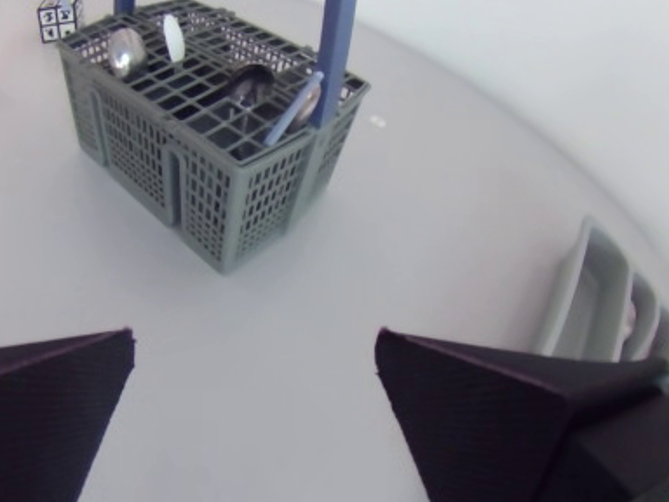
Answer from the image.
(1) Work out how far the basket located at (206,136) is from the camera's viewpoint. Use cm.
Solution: 20.6
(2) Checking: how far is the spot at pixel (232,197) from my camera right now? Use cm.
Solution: 22.0
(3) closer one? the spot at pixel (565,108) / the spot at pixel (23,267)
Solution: spot at pixel (23,267)
